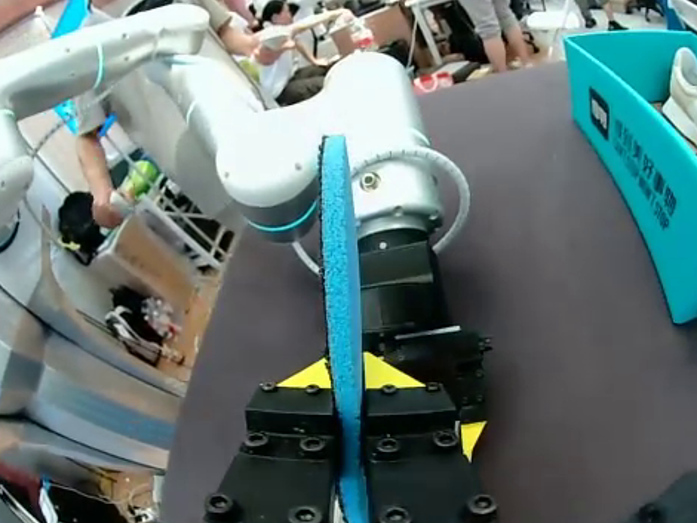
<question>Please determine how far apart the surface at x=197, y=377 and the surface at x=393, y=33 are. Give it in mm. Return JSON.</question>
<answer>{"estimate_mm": 2455}</answer>
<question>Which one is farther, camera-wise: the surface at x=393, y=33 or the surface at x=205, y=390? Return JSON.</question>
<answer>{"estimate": "surface at x=393, y=33"}</answer>
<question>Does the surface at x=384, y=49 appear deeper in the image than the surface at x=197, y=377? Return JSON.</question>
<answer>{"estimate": true}</answer>
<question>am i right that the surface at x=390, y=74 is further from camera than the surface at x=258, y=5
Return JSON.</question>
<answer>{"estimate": false}</answer>
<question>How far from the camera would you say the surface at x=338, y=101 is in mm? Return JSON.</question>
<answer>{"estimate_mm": 261}</answer>
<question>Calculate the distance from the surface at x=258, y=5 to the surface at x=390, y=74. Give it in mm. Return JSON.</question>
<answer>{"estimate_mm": 4472}</answer>
